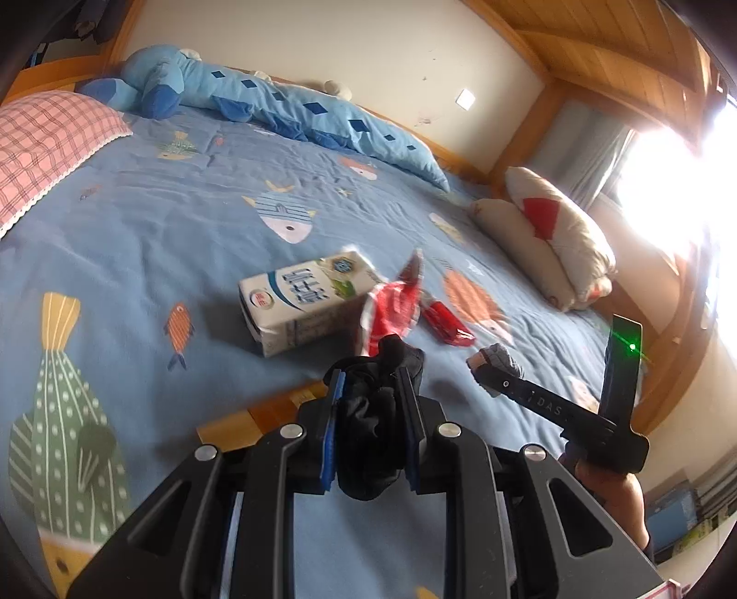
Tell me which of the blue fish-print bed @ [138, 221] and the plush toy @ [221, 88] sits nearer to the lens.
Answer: Should be the blue fish-print bed.
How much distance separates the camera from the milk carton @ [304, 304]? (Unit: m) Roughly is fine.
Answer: That's 0.20 m.
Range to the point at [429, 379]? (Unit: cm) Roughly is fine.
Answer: The camera is 27 cm from the point at [429, 379].
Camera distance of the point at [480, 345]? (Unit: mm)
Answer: Looks like 359 mm.
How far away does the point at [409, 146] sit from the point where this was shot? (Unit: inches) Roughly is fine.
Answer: Looks like 39 in.
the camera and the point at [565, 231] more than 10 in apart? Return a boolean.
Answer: true
